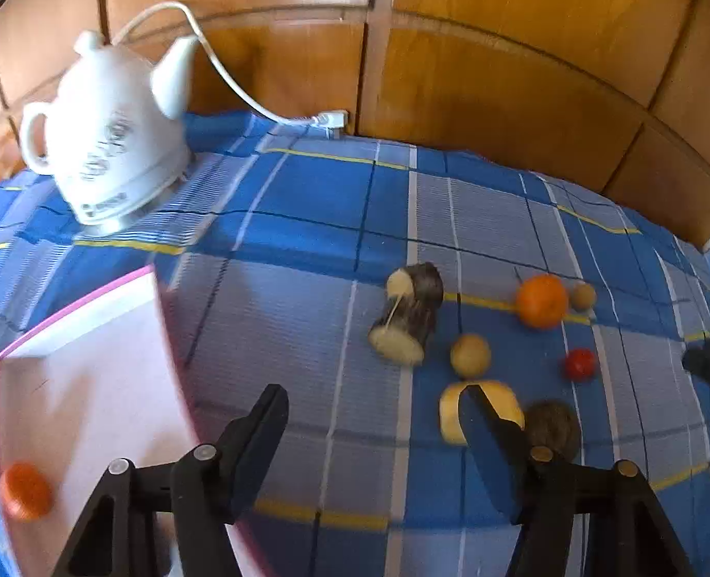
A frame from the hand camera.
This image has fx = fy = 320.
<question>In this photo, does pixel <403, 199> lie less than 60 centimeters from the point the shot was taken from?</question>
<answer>yes</answer>
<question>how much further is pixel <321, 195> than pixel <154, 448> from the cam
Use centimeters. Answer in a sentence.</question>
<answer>The gap is 13.8 centimeters.</answer>
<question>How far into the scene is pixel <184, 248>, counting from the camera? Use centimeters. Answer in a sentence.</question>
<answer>It's about 22.8 centimeters away.</answer>
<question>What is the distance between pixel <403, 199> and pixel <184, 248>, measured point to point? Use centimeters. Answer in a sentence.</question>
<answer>It's about 19.7 centimeters.</answer>
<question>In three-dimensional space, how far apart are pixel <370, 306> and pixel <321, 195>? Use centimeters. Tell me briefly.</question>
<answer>About 12.2 centimeters apart.</answer>
